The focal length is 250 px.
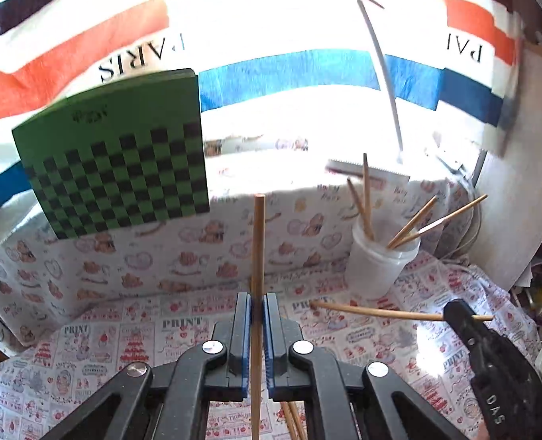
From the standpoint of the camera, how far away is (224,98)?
1.008ft

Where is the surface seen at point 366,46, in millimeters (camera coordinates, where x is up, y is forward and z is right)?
(245, 261, 139)

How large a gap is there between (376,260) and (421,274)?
0.172 metres

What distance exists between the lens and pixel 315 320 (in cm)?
30.0

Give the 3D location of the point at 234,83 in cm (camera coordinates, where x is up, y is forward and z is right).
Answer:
(18.8, 29.6, -4.6)

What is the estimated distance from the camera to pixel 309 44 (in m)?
0.274

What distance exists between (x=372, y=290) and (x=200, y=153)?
28.6cm

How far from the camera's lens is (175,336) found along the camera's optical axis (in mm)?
265

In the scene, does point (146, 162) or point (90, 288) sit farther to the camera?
point (90, 288)

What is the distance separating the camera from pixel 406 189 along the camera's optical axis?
0.334 m

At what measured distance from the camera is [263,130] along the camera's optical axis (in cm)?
34.5

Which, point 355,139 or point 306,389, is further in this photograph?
point 355,139

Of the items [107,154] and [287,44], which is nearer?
[107,154]

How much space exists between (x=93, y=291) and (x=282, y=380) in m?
0.329

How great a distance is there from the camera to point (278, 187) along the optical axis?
27.9 cm

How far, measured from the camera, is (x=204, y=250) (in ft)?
0.954

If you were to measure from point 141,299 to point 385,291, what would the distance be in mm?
359

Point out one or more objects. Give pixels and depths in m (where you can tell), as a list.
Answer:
- green checkered box [114,158]: 0.167 m
- translucent plastic cup [378,265]: 0.284 m
- wooden chopstick [258,249]
